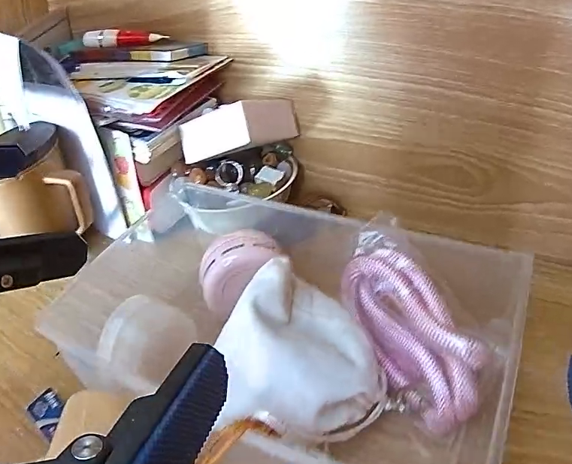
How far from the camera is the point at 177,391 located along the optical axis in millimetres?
91

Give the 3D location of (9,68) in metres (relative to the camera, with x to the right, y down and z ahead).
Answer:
(-0.216, -0.117, 0.291)

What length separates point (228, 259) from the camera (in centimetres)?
29.3

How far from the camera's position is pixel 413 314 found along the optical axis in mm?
239

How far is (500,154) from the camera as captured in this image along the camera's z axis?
0.33 meters

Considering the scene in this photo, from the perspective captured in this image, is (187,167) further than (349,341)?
Yes

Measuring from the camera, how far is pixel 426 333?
22.8 centimetres

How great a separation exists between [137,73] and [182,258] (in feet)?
0.53

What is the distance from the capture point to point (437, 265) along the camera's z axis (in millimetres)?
278

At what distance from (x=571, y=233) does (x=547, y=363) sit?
4.75 inches

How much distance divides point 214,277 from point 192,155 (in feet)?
0.42

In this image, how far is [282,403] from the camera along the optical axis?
0.21 metres

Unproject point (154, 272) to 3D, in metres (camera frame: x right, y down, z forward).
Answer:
(-0.099, 0.030, 0.337)

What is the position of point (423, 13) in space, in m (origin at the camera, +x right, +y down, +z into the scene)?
(0.092, -0.158, 0.298)

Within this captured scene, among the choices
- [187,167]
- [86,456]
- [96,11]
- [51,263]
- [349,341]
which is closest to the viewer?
[86,456]

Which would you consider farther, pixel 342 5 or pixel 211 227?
pixel 211 227

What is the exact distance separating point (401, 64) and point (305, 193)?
0.16m

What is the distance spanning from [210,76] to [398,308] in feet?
0.88

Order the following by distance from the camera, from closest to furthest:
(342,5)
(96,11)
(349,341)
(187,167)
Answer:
1. (349,341)
2. (342,5)
3. (187,167)
4. (96,11)

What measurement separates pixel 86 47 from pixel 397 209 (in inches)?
13.69

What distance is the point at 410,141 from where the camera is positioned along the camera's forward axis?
0.36 m

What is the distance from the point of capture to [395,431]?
0.25 metres
